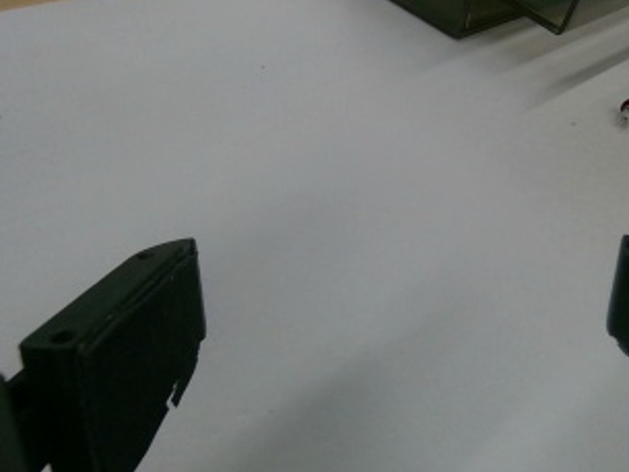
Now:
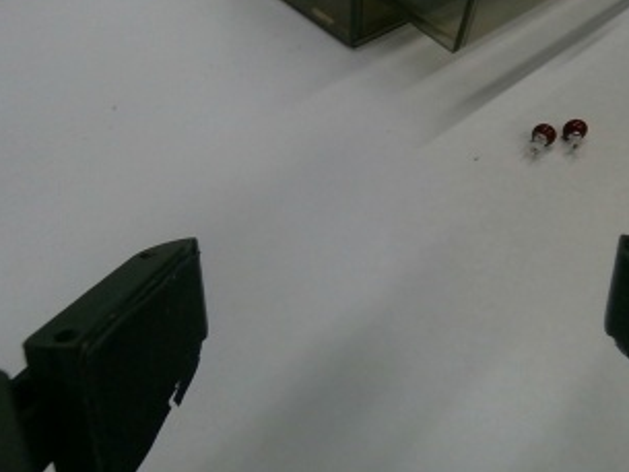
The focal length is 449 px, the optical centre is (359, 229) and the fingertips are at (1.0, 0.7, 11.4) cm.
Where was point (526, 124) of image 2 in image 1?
[616, 101]
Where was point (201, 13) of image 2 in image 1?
[321, 7]
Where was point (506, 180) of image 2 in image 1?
[600, 140]
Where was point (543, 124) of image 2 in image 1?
out of view
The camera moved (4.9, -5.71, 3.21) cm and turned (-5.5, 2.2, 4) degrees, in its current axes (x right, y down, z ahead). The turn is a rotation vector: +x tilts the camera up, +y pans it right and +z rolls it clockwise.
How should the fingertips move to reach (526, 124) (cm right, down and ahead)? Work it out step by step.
In image 1: (616, 101)
Lens distortion: small
Without the rotation = (616, 101) rotated by (5.5, -2.2, -4) degrees = (591, 39)
Parallax in y = 39 - 124 = -85 px
Pixels from centre = 39 - 229 = -190 px
Depth = (focal length * move down - pixels from centre * move ahead) / parallax = (449 * (-5.71) - (-190) * 3.21) / (-85) = (-2563.79 - (-609.9)) / (-85) = -1953.89 / (-85) = 23.0 cm
Right of the camera = (x - centre x) * depth / focal length = (526 - 359) * 23.0 / 449 = 8.6 cm
Down from the camera = (y - centre y) * depth / focal length = (124 - 229) * 23.0 / 449 = -5.4 cm
Offset = (right, down, depth) - fingertips = (8.6, -5.4, 23.0) - (1.0, 0.7, 11.4) = (7.6, -6.1, 11.6) cm
Is that point where the fingertips would close? no
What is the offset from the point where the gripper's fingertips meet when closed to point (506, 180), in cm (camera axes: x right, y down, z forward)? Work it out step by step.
In image 1: (600, 140)
Lens distortion: small
Without the rotation = (600, 140) rotated by (5.5, -2.2, -4) degrees = (576, 80)
Parallax in y = 80 - 180 = -100 px
Pixels from centre = 80 - 229 = -149 px
Depth = (focal length * move down - pixels from centre * move ahead) / parallax = (449 * (-5.71) - (-149) * 3.21) / (-100) = (-2563.79 - (-478.29)) / (-100) = -2085.5 / (-100) = 20.9 cm
Right of the camera = (x - centre x) * depth / focal length = (506 - 359) * 20.9 / 449 = 6.8 cm
Down from the camera = (y - centre y) * depth / focal length = (180 - 229) * 20.9 / 449 = -2.3 cm
Offset = (right, down, depth) - fingertips = (6.8, -2.3, 20.9) - (1.0, 0.7, 11.4) = (5.8, -3.0, 9.5) cm
Is that point where the fingertips would close? no
